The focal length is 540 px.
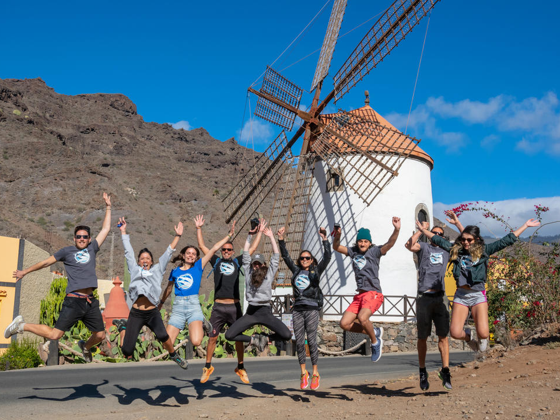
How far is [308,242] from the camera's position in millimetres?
25807

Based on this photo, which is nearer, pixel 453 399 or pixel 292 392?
pixel 453 399

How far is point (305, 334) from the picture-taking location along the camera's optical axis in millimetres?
8839

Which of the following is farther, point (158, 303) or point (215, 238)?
point (215, 238)

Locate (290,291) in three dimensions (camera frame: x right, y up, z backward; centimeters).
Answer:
(52, -395, -2610)

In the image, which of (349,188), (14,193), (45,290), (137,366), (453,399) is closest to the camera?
(453,399)

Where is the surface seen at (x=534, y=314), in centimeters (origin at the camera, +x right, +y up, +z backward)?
(548, -224, -1161)

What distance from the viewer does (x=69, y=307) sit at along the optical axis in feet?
25.0

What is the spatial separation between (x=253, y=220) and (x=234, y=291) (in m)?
1.19

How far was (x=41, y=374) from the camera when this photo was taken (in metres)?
12.7

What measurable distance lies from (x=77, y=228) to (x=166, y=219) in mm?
66255

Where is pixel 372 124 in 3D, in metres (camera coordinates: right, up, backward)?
(4.38, 4.05, -25.47)

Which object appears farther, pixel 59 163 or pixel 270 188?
pixel 59 163

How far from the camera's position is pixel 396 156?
2522 centimetres

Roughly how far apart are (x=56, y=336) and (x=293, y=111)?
67.0 feet

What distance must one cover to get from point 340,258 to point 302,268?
16.3 m

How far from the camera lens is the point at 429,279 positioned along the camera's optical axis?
25.5 feet

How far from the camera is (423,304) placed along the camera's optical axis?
7.88m

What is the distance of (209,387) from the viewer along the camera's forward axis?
10.0m

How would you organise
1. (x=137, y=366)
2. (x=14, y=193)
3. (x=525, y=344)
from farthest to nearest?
1. (x=14, y=193)
2. (x=137, y=366)
3. (x=525, y=344)

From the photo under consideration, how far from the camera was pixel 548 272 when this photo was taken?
38.0ft

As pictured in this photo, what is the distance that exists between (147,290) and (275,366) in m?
8.70

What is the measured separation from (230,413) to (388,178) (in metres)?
17.7
